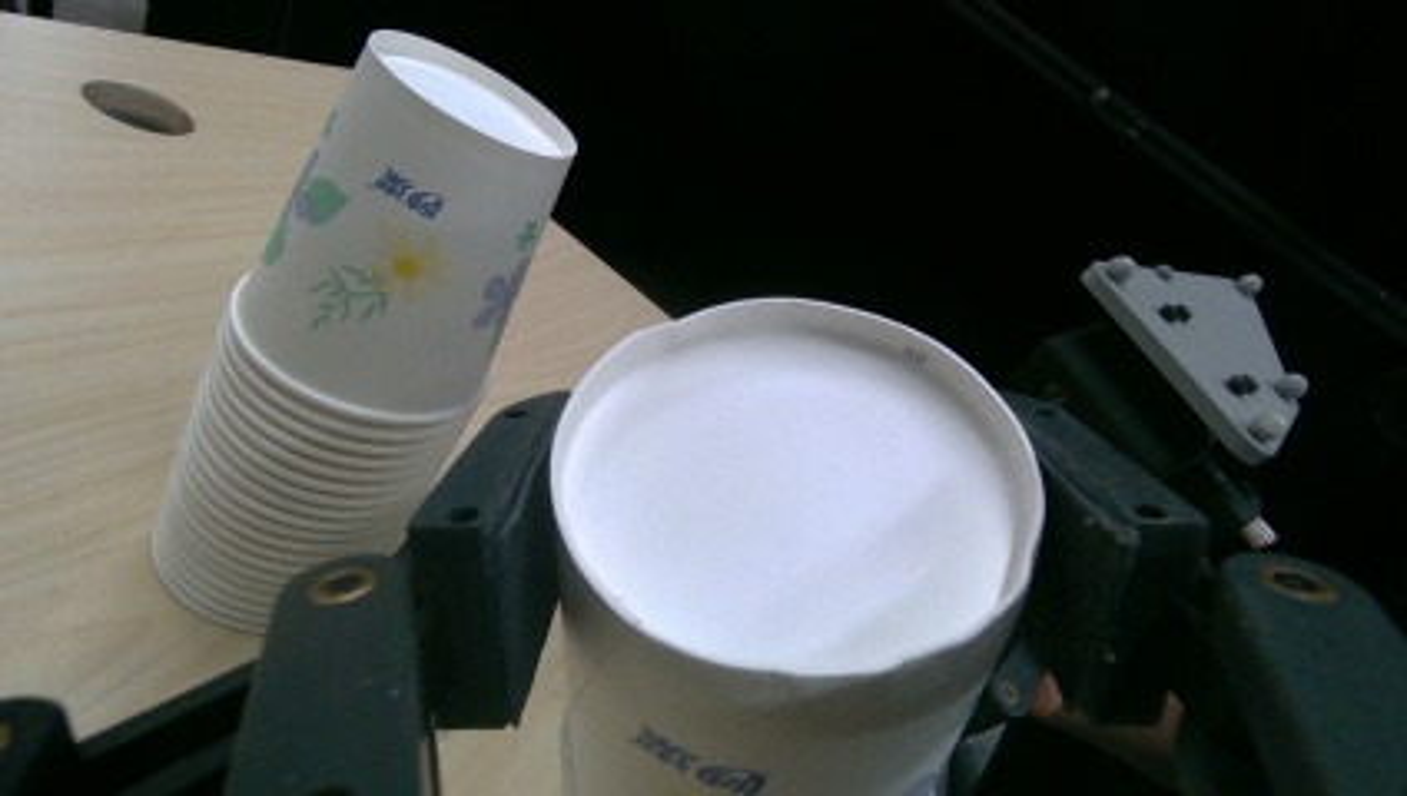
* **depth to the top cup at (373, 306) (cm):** 17.1
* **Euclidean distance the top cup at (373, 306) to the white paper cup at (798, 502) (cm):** 13.1
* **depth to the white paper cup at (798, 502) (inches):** 3.2
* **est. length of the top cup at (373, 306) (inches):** 3.8
